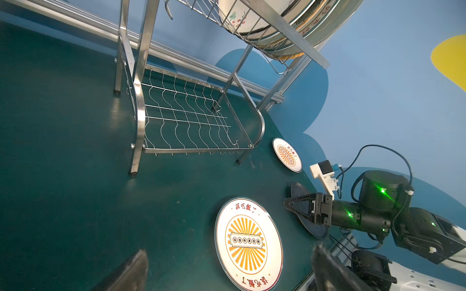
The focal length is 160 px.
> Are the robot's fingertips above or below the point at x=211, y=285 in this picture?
above
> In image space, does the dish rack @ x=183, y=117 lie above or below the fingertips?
above
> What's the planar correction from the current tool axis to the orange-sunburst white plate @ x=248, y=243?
4.3 centimetres right / 25.4 centimetres down
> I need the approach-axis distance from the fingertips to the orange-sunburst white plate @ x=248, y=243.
roughly 19.4 centimetres
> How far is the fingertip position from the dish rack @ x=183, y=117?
roughly 43.8 centimetres
